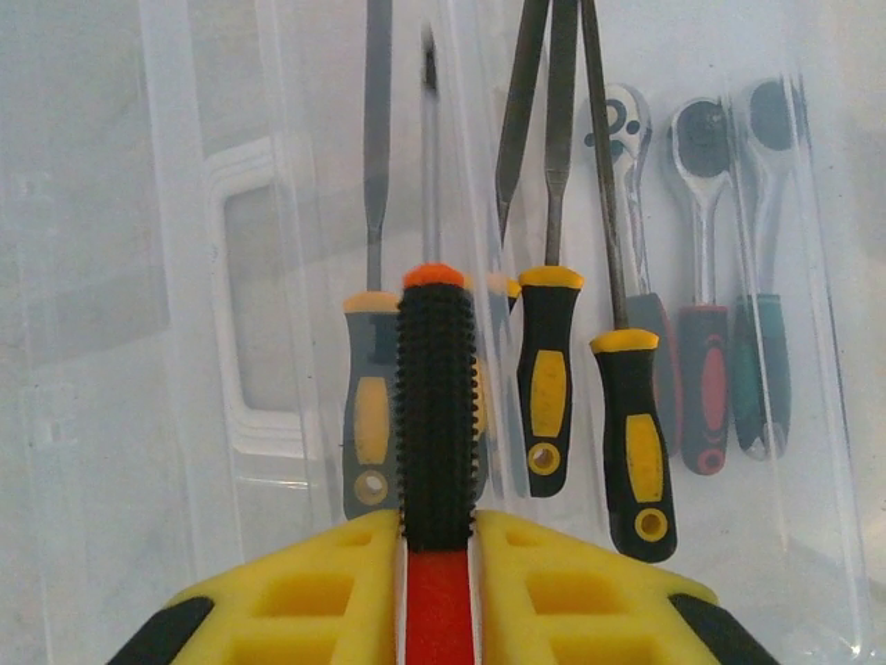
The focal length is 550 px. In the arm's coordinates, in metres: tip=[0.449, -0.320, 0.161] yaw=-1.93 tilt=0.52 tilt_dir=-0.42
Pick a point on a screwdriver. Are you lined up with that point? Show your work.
Screwdriver: pixel (634, 456)
Spot straight below the gripper: (439, 540)
Offset right in the image ≈ 0.052 m
Offset up in the image ≈ 0.008 m
Image right, in the arm's axes = (cos(yaw), sin(yaw)) = (cos(-1.93), sin(-1.93)) = (-0.352, -0.936)
Image up, in the arm's axes = (-sin(yaw), cos(yaw)) = (0.936, -0.352)
Move = offset right * image right + offset up * image up = 0.052 * (-0.352, -0.936) + 0.008 * (0.936, -0.352) = (-0.011, -0.051) m
New position = tip + move = (0.449, -0.320) + (-0.011, -0.051) = (0.438, -0.371) m
Length of the move = sqrt((-0.011)^2 + (-0.051)^2) = 0.052 m
Lined up (within 0.02 m)? 0.052 >= 0.02, so no
